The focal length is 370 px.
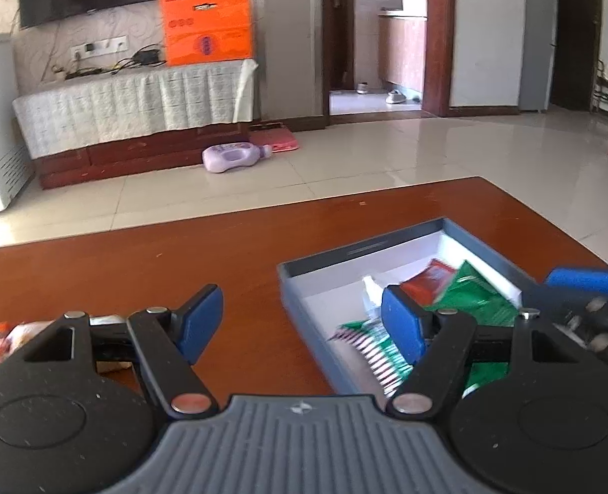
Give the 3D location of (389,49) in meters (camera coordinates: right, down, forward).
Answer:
(0.834, -1.881, 3.177)

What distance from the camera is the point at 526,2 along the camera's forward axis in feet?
7.321

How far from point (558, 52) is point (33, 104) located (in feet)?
16.471

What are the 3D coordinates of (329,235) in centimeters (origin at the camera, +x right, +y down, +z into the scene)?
(2.9, -1.3, 42.2)

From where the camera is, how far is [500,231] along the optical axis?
41.0cm

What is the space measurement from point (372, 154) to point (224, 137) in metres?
0.779

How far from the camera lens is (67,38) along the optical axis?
1.571 meters

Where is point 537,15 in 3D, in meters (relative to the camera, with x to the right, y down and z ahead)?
(2.084, -1.956, 2.330)

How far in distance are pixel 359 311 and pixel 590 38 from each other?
15.503ft

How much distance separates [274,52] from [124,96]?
93.2 cm

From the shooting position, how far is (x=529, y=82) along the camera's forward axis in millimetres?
2663

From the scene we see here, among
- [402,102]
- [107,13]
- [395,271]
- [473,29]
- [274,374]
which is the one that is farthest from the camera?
[402,102]

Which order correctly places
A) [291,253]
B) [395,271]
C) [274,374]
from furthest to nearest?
1. [291,253]
2. [395,271]
3. [274,374]

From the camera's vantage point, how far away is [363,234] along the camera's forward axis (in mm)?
419

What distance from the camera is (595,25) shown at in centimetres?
268.9

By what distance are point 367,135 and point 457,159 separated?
1.954 feet

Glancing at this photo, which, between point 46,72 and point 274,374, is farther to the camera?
point 46,72

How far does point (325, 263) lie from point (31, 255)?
0.372m

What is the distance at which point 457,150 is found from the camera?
6.477 ft

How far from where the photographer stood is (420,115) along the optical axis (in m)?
2.628

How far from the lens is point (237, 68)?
5.261 ft

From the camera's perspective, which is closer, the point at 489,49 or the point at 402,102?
the point at 489,49

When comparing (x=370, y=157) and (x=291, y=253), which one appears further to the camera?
(x=370, y=157)
